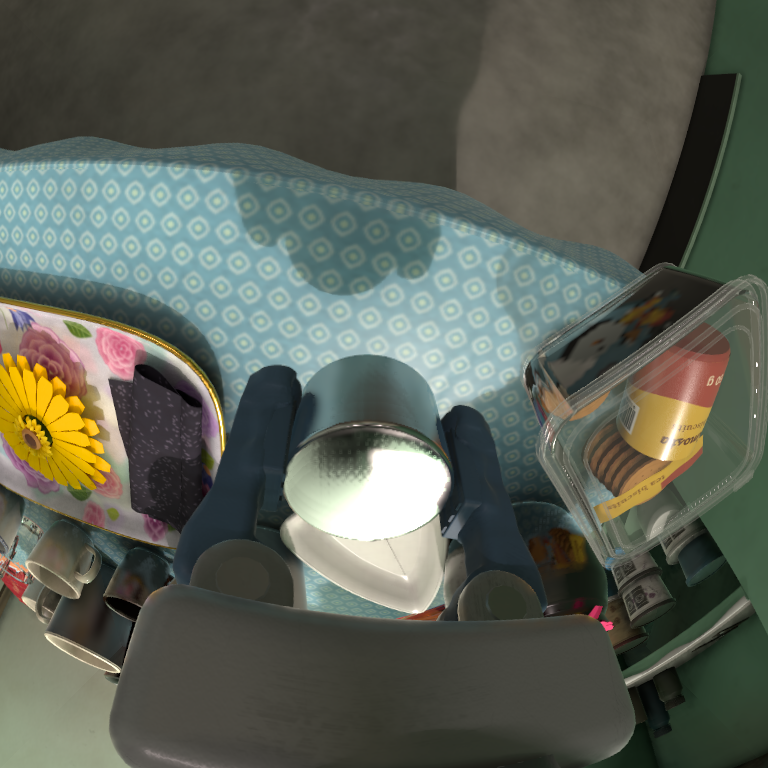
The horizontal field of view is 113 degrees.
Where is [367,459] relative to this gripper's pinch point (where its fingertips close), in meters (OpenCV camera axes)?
(0.001, 0.007, -0.032)

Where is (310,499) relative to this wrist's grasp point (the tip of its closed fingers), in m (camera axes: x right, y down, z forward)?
(-0.014, 0.020, -0.025)

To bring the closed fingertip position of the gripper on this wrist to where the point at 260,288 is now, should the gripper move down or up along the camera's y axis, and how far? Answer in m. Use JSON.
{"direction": "up", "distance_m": 0.052}

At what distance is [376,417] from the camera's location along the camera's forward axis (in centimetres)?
8.7

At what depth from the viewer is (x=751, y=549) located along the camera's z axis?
0.381 metres

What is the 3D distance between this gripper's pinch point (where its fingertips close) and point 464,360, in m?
0.075

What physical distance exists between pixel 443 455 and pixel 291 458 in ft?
0.120

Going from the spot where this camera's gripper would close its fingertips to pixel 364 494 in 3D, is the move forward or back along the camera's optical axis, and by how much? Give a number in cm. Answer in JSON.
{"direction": "back", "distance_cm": 2.5}

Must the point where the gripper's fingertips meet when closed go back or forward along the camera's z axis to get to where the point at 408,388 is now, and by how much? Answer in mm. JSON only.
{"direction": "back", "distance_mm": 19}

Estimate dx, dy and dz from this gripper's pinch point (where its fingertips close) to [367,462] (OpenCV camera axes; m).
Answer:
(0.001, 0.008, -0.031)

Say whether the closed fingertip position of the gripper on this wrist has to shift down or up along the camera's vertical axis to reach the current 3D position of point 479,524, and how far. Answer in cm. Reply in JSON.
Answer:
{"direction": "down", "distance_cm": 2.4}

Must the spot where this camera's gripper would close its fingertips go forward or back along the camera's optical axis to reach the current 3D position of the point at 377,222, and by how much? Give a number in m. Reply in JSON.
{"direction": "forward", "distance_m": 0.023}

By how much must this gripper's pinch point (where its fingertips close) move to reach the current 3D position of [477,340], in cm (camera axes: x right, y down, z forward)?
(4.8, -3.1, 5.2)

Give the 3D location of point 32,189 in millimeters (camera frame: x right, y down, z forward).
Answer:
(-173, -96, 117)

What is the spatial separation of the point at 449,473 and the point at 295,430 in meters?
0.041

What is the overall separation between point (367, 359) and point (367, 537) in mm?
52

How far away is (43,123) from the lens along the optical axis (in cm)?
49.8

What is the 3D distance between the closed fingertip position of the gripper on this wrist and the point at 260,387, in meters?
0.037

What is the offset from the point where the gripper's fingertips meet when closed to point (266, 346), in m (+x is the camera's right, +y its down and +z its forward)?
(-0.049, -0.028, 0.050)

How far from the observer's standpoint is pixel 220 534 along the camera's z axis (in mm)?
65
